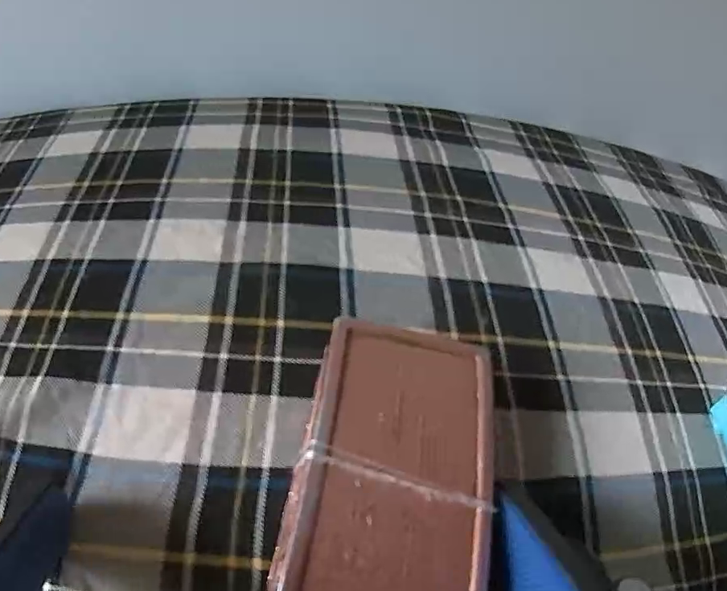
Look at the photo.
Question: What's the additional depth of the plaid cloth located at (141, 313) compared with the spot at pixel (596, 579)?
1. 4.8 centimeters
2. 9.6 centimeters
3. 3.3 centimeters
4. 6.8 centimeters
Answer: 4.

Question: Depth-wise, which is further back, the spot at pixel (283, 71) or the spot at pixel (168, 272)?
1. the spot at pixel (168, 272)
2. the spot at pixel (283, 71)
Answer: 2.

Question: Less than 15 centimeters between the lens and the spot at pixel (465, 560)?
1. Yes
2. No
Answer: 1.

